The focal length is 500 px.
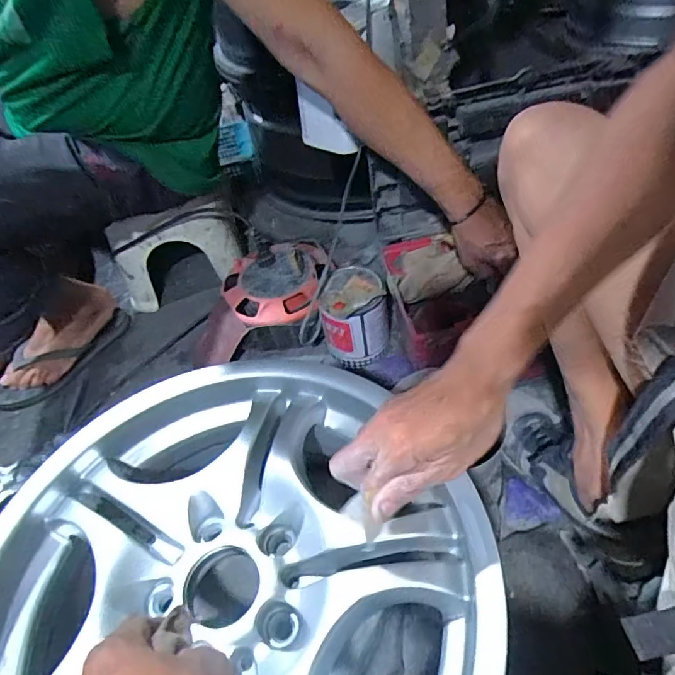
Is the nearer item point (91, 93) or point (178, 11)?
point (178, 11)

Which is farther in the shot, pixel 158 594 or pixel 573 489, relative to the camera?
pixel 573 489

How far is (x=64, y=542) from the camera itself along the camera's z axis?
512 millimetres

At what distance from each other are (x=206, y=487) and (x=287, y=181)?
2.416 ft

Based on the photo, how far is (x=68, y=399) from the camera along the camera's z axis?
0.81 m

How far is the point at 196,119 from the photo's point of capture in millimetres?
680

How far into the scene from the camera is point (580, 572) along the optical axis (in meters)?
0.58

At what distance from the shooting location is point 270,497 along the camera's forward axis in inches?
19.08

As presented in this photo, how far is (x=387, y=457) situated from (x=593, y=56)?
42.58 inches

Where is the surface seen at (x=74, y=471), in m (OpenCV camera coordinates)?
(-0.280, 0.143, 0.536)

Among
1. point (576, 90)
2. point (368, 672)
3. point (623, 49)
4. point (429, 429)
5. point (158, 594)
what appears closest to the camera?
point (429, 429)

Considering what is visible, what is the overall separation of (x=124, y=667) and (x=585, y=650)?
0.53 meters

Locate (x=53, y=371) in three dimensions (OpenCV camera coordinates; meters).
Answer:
(-0.472, 0.057, 0.834)

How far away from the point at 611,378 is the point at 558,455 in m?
0.12

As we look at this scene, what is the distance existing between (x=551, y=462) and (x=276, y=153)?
774 mm

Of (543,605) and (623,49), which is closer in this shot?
(543,605)

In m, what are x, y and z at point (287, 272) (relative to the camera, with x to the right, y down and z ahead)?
(-0.083, -0.108, 0.836)

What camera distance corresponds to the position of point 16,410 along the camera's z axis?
819mm

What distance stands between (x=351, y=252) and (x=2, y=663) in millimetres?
781

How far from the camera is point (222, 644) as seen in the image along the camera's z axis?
41.6 centimetres

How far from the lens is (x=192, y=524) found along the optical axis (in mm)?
491

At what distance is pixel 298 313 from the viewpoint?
0.80 m

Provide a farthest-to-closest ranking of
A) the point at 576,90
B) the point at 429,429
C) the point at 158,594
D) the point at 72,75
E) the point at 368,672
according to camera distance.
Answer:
the point at 576,90 > the point at 72,75 > the point at 368,672 > the point at 158,594 > the point at 429,429
